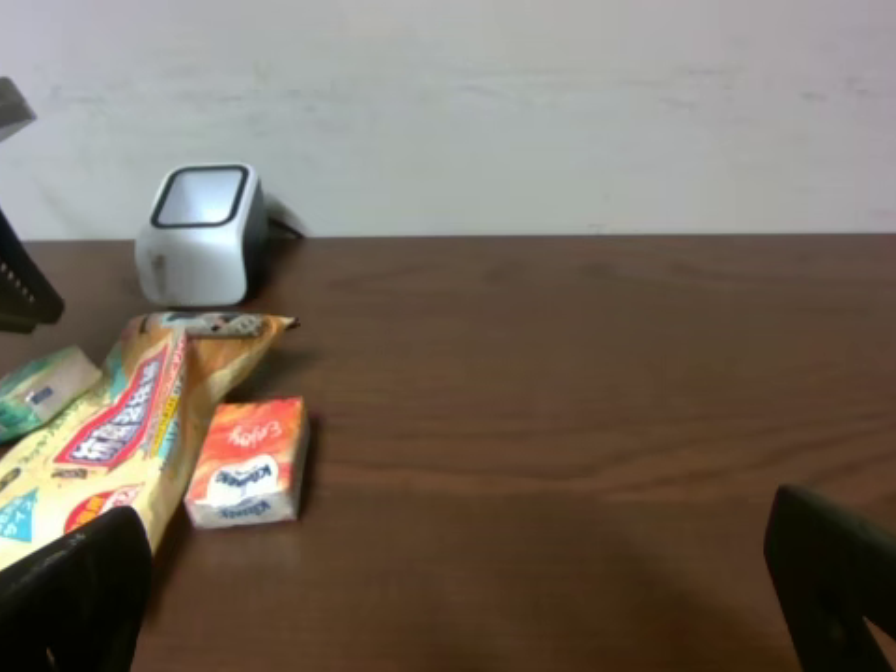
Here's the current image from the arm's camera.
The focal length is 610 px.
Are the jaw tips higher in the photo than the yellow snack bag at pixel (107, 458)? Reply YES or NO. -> NO.
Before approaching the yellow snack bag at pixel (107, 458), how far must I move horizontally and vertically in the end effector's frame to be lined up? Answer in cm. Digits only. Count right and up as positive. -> -17.0, -11.1
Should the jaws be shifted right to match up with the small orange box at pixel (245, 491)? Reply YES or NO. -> NO.
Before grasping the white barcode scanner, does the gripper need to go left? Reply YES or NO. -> YES.
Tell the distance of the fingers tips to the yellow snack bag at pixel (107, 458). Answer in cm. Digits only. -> 26.8
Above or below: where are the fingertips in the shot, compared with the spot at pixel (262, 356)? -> Below.
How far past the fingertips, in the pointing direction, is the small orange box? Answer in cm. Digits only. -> 15.9
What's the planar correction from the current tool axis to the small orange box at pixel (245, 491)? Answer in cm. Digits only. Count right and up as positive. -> -9.6, -11.7
